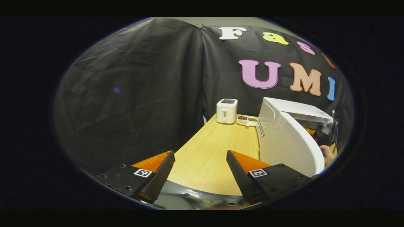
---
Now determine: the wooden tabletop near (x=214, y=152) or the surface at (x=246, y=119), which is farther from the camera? the surface at (x=246, y=119)
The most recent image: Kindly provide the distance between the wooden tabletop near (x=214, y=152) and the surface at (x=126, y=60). 60.4 cm
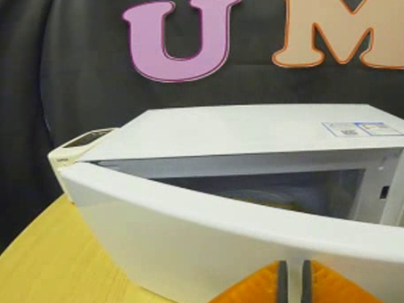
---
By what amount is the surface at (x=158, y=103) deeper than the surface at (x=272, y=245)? 60.1 cm
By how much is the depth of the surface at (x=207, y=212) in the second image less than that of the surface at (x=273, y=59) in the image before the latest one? 31.6 cm
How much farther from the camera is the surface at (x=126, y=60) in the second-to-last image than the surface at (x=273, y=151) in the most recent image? 5.9 cm
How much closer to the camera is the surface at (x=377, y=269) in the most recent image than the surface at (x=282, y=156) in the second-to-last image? 5.5 cm
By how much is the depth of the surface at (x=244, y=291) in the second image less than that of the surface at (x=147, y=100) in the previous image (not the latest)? 32.6 cm
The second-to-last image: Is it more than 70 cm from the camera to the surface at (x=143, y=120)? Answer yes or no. no
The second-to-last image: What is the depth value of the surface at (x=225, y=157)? 35.7 cm
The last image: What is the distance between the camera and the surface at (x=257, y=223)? 15.4 cm
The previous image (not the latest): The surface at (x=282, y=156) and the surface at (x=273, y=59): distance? 73.8 cm
